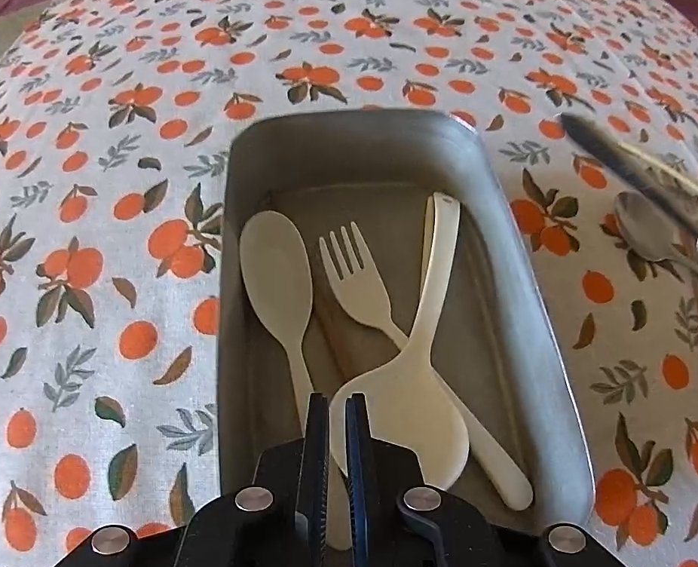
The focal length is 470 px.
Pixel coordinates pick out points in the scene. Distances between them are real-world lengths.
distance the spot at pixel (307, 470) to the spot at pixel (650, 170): 338 millimetres
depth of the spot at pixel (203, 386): 201 millimetres
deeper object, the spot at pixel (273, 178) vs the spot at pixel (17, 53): the spot at pixel (17, 53)
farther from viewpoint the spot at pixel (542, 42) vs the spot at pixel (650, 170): the spot at pixel (542, 42)
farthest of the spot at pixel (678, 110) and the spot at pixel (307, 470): the spot at pixel (678, 110)
